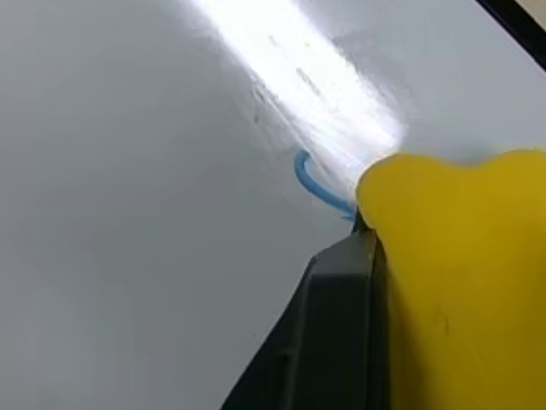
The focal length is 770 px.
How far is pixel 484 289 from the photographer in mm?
92

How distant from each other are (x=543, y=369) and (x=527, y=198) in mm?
23

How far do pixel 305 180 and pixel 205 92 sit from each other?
2.1cm

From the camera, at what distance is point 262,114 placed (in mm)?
122

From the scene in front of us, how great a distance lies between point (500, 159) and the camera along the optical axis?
0.10 m

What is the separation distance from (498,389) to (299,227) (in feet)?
0.14

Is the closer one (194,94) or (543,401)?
(543,401)

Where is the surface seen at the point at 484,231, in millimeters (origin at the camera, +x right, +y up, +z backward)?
(27, -3, -95)

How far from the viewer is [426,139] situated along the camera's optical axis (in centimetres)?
11.5

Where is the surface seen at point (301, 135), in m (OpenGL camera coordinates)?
(0.005, 0.011, -0.120)

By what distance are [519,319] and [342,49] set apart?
52mm

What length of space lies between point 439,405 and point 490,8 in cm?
6.4

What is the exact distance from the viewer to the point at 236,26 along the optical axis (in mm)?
125

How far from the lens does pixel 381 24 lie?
0.12 meters

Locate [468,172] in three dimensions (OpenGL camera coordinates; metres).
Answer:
(0.026, 0.004, -0.099)

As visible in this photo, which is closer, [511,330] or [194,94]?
[511,330]

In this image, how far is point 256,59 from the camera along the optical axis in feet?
0.41

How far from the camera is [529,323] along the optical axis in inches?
3.55

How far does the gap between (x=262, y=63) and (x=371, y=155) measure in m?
0.02

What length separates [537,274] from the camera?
9.2 centimetres
